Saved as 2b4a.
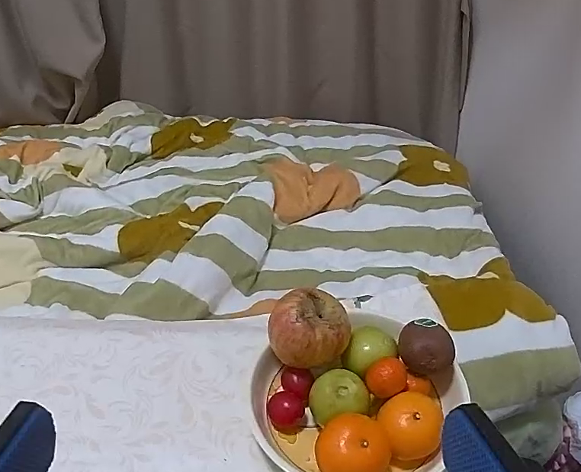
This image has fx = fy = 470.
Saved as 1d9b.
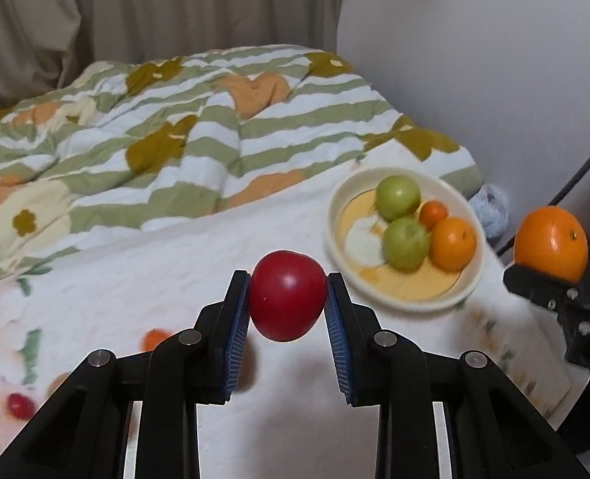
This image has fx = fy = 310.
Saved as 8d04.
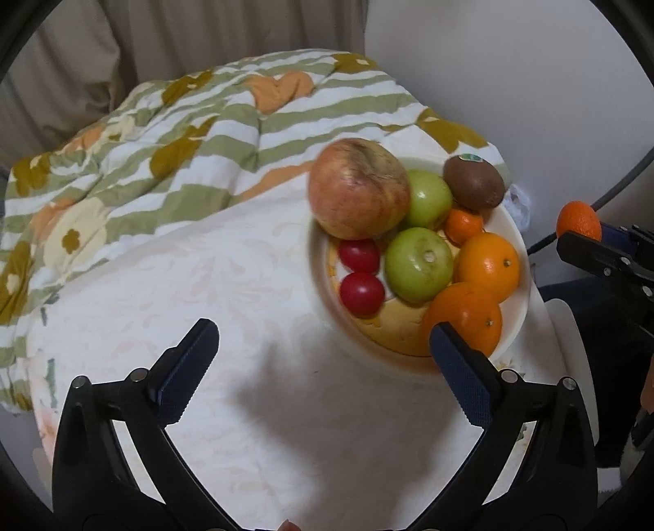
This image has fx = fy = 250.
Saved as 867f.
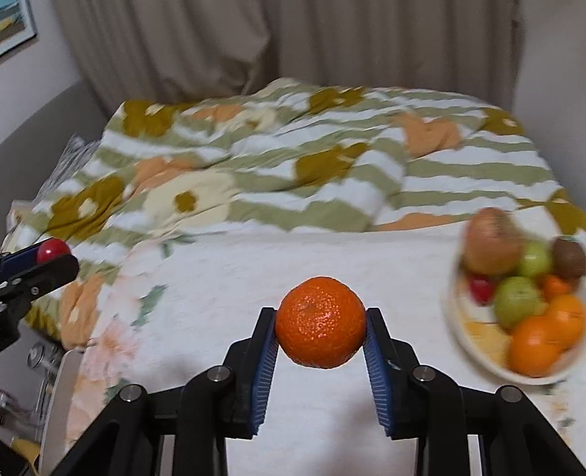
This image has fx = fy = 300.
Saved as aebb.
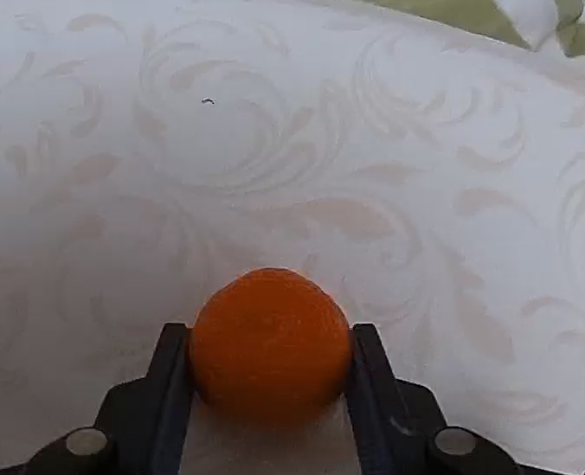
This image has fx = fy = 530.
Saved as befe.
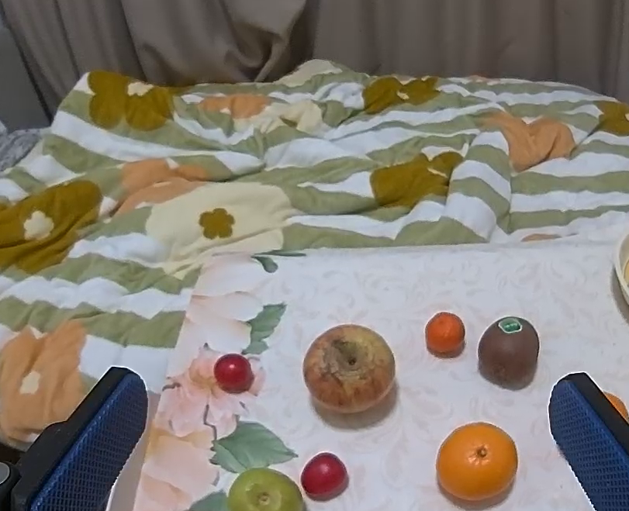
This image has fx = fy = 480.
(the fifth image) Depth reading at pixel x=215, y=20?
Close to 180 mm.
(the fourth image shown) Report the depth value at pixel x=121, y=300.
It's 369 mm away.
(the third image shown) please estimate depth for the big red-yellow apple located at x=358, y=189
Around 135 mm.
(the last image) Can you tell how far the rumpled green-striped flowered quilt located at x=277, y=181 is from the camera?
It's 973 mm away.
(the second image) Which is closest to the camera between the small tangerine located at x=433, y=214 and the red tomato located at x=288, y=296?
That would be the red tomato.
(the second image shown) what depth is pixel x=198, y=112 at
Maybe 750 mm.
